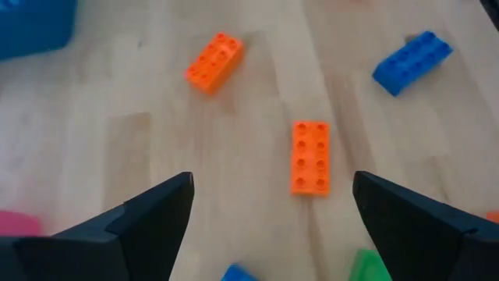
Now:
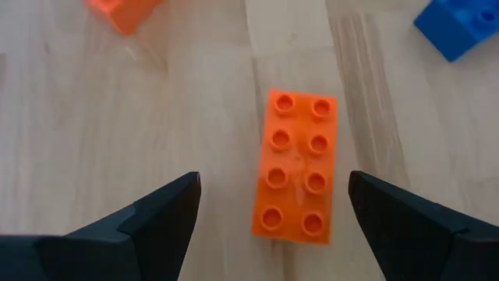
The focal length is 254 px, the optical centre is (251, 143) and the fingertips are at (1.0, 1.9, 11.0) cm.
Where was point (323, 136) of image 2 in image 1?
[322, 142]
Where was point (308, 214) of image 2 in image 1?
[318, 179]
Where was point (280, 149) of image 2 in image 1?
[301, 150]
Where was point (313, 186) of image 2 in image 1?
[319, 165]
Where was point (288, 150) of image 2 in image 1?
[305, 150]
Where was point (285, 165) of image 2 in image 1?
[305, 157]
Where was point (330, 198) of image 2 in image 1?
[329, 172]
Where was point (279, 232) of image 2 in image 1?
[304, 189]
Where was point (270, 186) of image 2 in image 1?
[298, 167]
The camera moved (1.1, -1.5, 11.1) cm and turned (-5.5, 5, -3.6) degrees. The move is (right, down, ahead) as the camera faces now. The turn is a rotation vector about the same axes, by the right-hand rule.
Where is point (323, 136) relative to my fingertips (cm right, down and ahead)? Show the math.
Same point in image 1: (322, 142)
Lens distortion: small
With the camera's turn undone = (322, 142) rotated by (5.5, -5, 3.6) degrees = (300, 122)
Disparity in x = 300 - 323 = -23 px
Pixels from centre = 300 - 251 = 49 px
Depth = (focal length * move right - pixels from centre * move ahead) / disparity = (254 * 1.1 - 49 * 11.1) / (-23) = (279.4 - 543.9) / (-23) = -264.5 / (-23) = 11.5 cm
Right of the camera = (x - centre x) * depth / focal length = (323 - 251) * 11.5 / 254 = 3.3 cm
Down from the camera = (y - centre y) * depth / focal length = (136 - 143) * 11.5 / 254 = -0.3 cm
From the fingertips = (right, down, depth) - fingertips = (3.3, -0.3, 11.5) - (1.0, 1.9, 11.0) = (2.3, -2.2, 0.5) cm
Would the fingertips close on that exact spot? no
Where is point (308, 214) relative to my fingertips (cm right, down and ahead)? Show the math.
Same point in image 1: (318, 179)
Lens distortion: small
With the camera's turn undone = (318, 179) rotated by (5.5, -5, 3.6) degrees = (293, 157)
Disparity in y = 157 - 214 = -57 px
Pixels from centre = 157 - 143 = 14 px
Depth = (focal length * move down - pixels from centre * move ahead) / disparity = (254 * (-1.5) - 14 * 11.1) / (-57) = (-381 - 155.4) / (-57) = -536.4 / (-57) = 9.4 cm
Right of the camera = (x - centre x) * depth / focal length = (308 - 251) * 9.4 / 254 = 2.1 cm
Down from the camera = (y - centre y) * depth / focal length = (214 - 143) * 9.4 / 254 = 2.6 cm
From the fingertips = (right, down, depth) - fingertips = (2.1, 2.6, 9.4) - (1.0, 1.9, 11.0) = (1.1, 0.7, -1.6) cm
Would the fingertips close on that exact spot? yes
